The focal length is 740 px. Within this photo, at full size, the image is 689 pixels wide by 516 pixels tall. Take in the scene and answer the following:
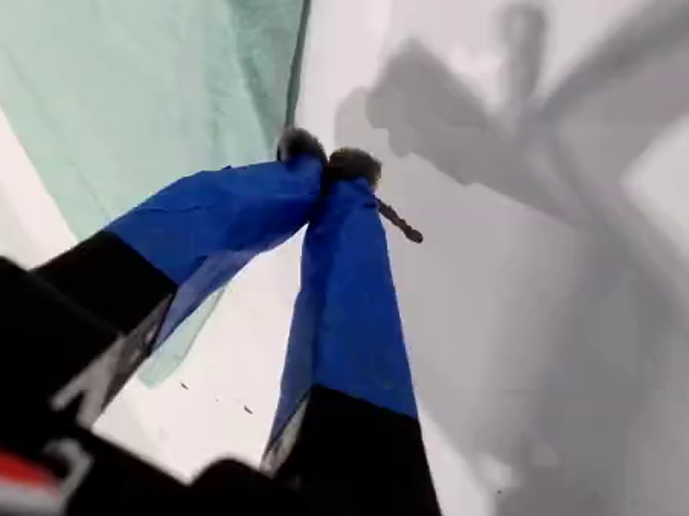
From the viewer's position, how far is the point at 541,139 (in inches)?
6.21

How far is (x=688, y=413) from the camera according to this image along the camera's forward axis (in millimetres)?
153

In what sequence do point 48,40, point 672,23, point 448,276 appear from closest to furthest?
point 672,23 → point 448,276 → point 48,40

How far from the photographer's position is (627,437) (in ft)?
0.536

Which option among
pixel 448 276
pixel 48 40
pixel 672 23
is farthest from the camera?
pixel 48 40

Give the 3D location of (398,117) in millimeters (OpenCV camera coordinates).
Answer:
(13, -34, 181)

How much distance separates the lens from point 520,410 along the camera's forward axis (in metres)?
0.180

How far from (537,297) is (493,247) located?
0.015 metres

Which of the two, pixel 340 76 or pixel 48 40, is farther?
pixel 48 40

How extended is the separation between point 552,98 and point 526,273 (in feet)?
0.129

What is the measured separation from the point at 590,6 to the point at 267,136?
0.303 feet

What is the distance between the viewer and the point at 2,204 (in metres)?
0.343

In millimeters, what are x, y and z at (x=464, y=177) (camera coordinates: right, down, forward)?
(28, -19, 173)

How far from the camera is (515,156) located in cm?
16.3

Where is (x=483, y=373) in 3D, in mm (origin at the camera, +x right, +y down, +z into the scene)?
(34, 28, 185)

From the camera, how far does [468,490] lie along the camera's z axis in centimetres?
19.8

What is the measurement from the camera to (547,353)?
17.1 centimetres

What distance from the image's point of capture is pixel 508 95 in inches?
6.30

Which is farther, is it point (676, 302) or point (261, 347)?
point (261, 347)

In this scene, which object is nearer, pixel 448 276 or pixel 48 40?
pixel 448 276

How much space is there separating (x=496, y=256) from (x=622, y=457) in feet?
0.166

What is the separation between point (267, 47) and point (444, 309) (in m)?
0.083

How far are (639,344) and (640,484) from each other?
0.104 ft
